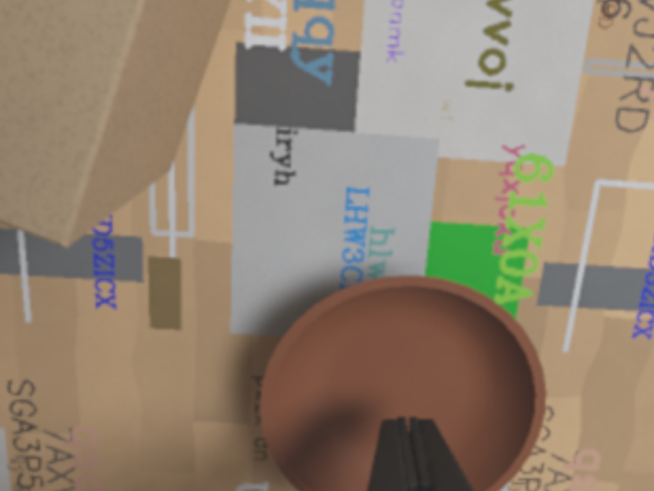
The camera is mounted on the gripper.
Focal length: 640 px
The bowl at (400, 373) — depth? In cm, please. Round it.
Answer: 19 centimeters
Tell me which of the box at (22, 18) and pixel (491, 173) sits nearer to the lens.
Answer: the box at (22, 18)
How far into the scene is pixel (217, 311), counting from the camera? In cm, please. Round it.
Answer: 19 centimeters
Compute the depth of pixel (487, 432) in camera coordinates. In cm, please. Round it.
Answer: 19 centimeters
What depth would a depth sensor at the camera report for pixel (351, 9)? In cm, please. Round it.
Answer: 16 centimeters
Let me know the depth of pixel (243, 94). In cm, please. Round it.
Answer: 17 centimeters
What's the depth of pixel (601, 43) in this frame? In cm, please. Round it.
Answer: 17 centimeters
